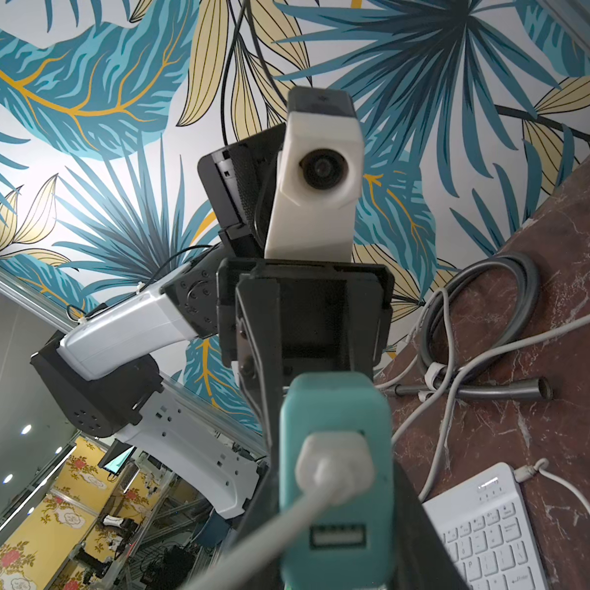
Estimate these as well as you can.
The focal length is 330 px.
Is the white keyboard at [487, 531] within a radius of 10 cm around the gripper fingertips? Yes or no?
No
